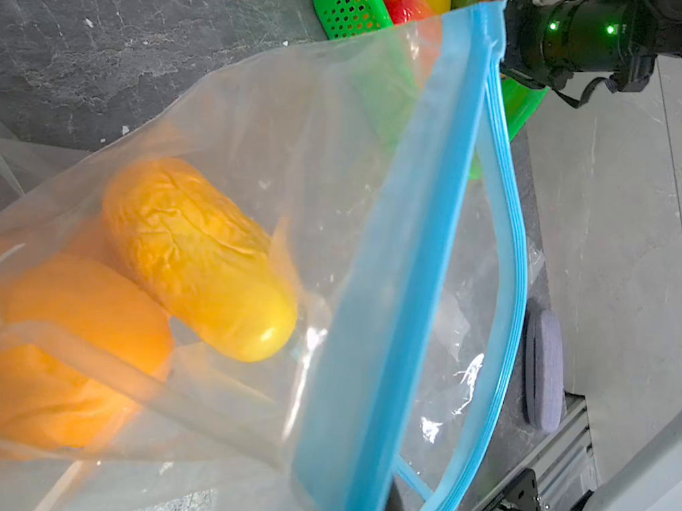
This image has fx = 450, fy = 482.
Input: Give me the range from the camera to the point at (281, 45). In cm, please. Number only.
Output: 40.7
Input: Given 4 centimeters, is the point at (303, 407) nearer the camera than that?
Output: no
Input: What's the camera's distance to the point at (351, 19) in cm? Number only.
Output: 39.4
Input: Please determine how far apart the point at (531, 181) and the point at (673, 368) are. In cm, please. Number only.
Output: 34.4
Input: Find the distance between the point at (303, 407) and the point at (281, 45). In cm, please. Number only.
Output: 38.5
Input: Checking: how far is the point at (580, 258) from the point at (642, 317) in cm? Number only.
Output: 12.5
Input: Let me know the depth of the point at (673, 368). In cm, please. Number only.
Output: 68.6
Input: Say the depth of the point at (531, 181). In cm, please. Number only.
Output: 72.7
